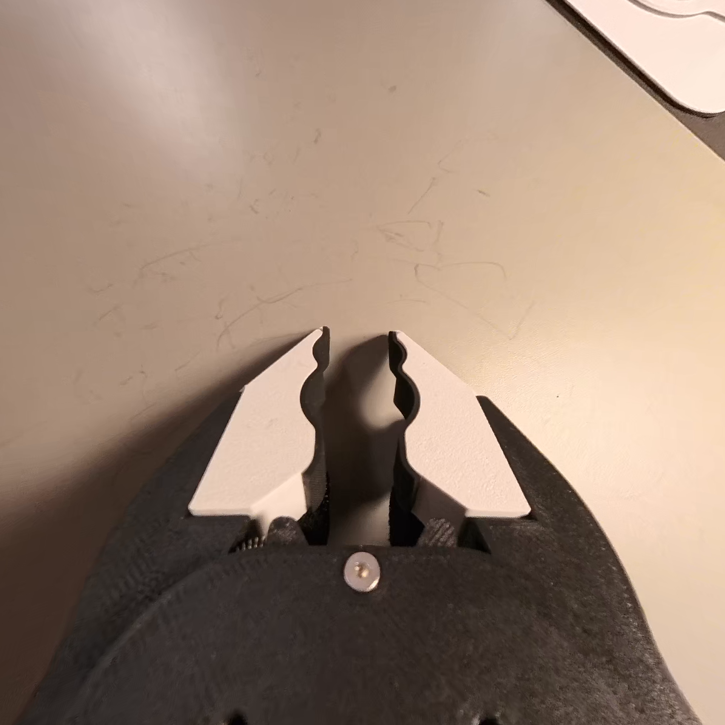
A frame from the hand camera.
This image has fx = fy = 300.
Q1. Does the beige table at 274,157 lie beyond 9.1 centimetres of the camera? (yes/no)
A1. Yes.

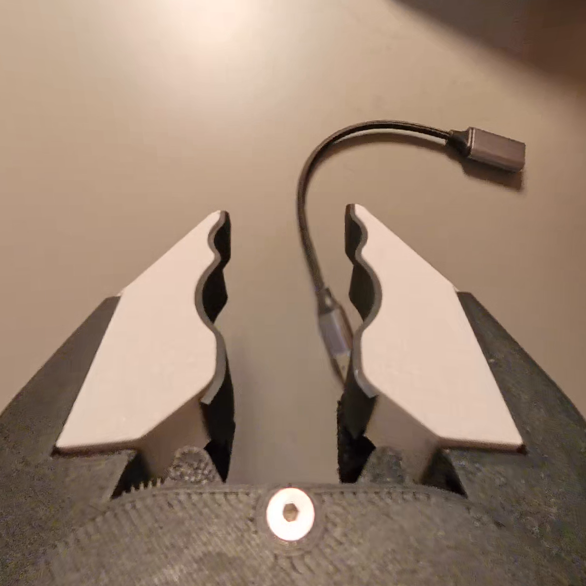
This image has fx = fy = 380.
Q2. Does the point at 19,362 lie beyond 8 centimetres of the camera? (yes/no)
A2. Yes.

